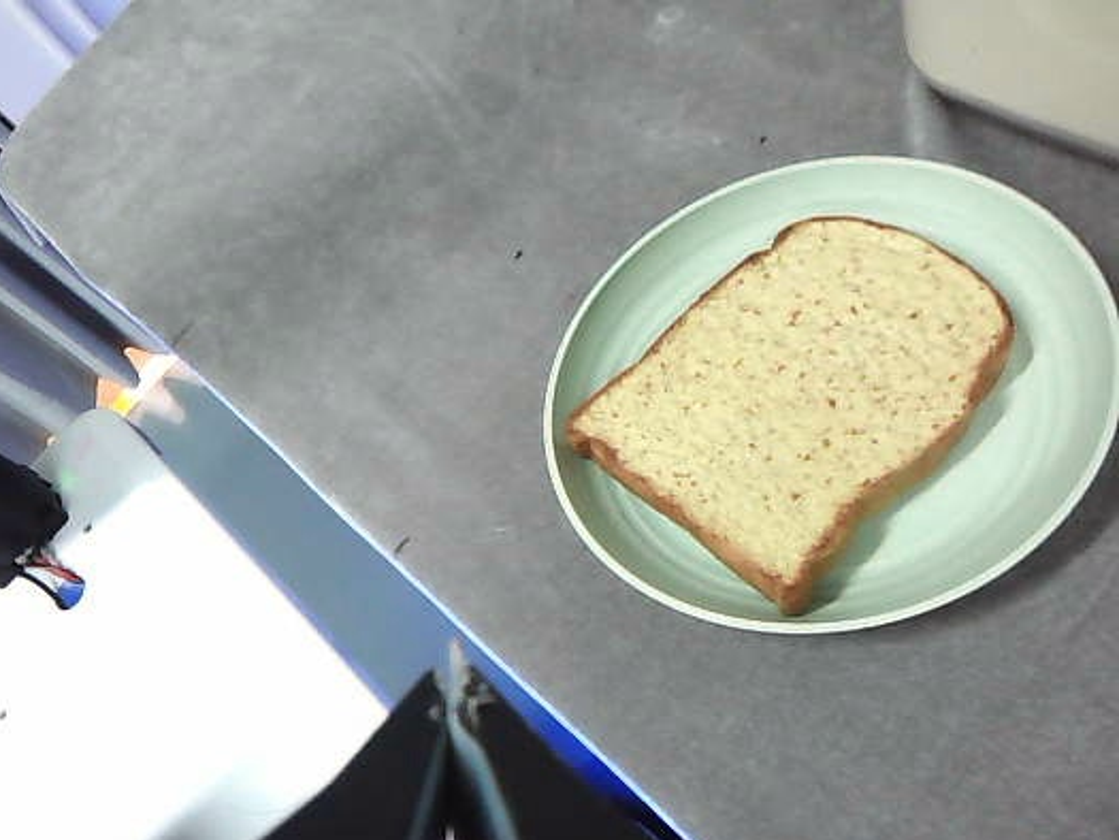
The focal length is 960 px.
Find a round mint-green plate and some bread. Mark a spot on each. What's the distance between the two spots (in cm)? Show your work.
Round mint-green plate: pixel (1022, 467), depth ≈ 32.3 cm
Bread: pixel (817, 382), depth ≈ 35.2 cm
Offset across the image ≈ 6.6 cm
Depth offset = 35.2 - 32.3 = 2.9 cm
Distance = √(offset across the image² + depth offset²) = √(6.6² + 2.9²) = 7.2 cm
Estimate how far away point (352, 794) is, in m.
0.093
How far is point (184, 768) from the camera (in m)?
0.428
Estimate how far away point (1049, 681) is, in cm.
30.0
